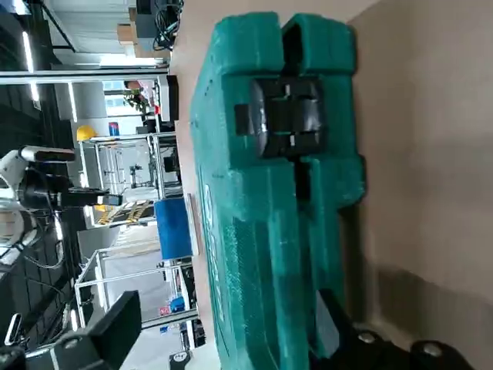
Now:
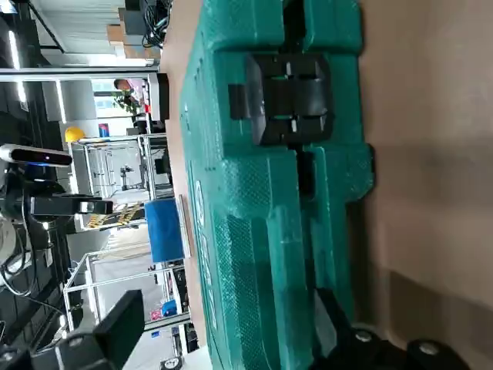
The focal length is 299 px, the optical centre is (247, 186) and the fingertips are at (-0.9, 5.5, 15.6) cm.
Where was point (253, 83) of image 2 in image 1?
[255, 104]
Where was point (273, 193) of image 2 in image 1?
[273, 199]
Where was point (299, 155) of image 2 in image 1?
[296, 165]
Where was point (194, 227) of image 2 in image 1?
[203, 227]
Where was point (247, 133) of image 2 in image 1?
[251, 147]
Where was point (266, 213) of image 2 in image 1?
[267, 217]
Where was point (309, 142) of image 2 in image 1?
[306, 154]
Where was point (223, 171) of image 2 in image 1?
[230, 179]
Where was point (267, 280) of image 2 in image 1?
[268, 275]
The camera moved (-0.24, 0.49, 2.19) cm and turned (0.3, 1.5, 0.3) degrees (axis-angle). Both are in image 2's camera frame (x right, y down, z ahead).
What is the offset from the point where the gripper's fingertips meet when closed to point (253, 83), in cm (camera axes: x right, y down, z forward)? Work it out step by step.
In image 1: (255, 104)
Lens distortion: small
With the camera's turn undone = (255, 104) rotated by (-0.3, -1.5, -0.3) degrees = (247, 106)
Parallax in y = 106 - 83 = 23 px
Pixels from centre = 106 - 186 = -80 px
Depth = (focal length · move down - pixels from centre · move ahead) / parallax = (299 · 0.49 - (-80) · 2.19) / 23 = (146.51 - (-175.2)) / 23 = 321.71 / 23 = 14.0 cm
Right of the camera = (x - centre x) · depth / focal length = (253 - 247) · 14.0 / 299 = 0.3 cm
Down from the camera = (y - centre y) · depth / focal length = (83 - 186) · 14.0 / 299 = -4.8 cm
Offset = (right, down, depth) - fingertips = (0.3, -4.8, 14.0) - (-0.9, 5.5, 15.6) = (1.2, -10.3, -1.6) cm
Between the fingers? no
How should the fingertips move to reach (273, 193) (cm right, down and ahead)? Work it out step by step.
In image 1: (273, 199)
Lens distortion: small
With the camera's turn undone = (273, 199) rotated by (-0.3, -1.5, -0.3) degrees = (265, 200)
Parallax in x = 265 - 273 = -8 px, too small to triangulate
Depth by eye ≈ 14.7 cm
Right of the camera = (x - centre x) · depth / focal length = (273 - 247) · 14.7 / 299 = 1.3 cm
Down from the camera = (y - centre y) · depth / focal length = (193 - 186) · 14.7 / 299 = 0.3 cm
Offset = (right, down, depth) - fingertips = (1.3, 0.3, 14.7) - (-0.9, 5.5, 15.6) = (2.2, -5.2, -0.9) cm
Between the fingers? no
